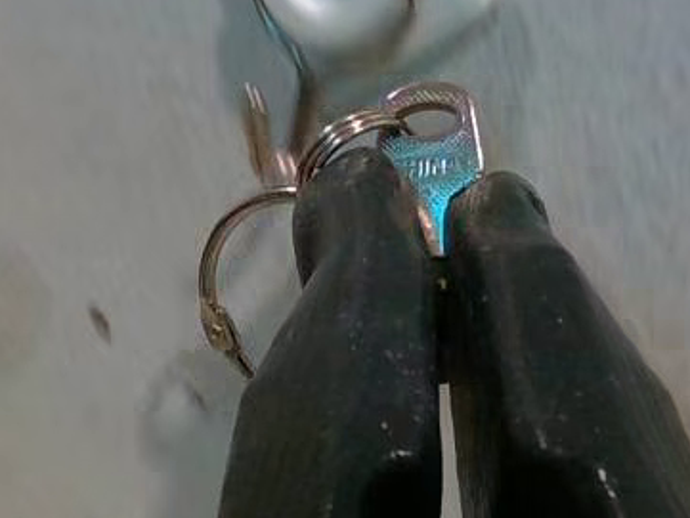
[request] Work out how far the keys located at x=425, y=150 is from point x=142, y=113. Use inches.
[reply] about 3.0 inches
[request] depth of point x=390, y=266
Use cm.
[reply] about 7.5 centimetres
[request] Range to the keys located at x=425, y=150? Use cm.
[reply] about 12.4 centimetres
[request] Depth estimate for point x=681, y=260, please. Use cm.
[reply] about 11.6 centimetres
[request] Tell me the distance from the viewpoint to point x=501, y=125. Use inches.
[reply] about 4.9 inches
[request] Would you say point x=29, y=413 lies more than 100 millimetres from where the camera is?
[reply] yes
